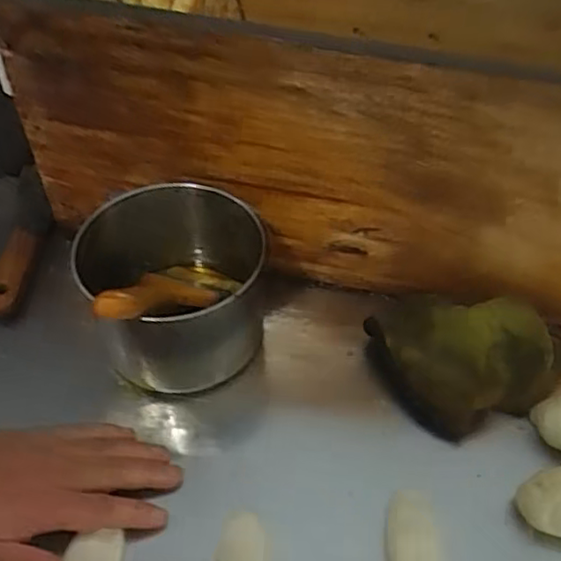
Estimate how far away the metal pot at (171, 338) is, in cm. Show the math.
Edges: (171, 182), (170, 394)
True size ≈ 17.1 cm
Size in pixels = sqrt((171 - 170)^2 + (394 - 182)^2) = 212 px
Focal length ≈ 640 px
Depth = focal length * true size / size in pixels = 640 * 17.1 / 212 = 51.6 cm
